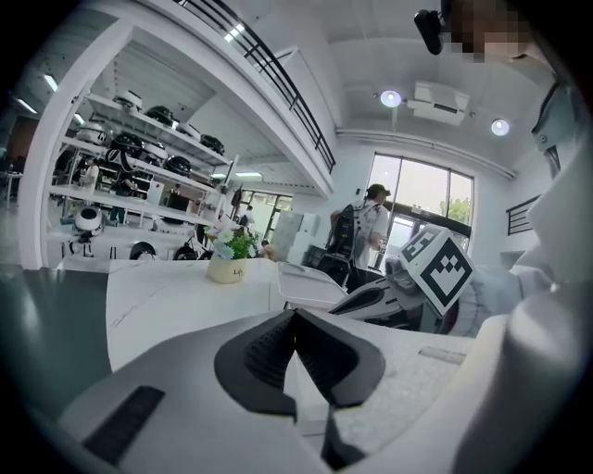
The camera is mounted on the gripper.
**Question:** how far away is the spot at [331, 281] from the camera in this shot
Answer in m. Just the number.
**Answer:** 0.44

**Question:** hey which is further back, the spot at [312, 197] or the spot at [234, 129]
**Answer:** spot at [312, 197]

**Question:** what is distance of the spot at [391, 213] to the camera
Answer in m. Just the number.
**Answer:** 3.64

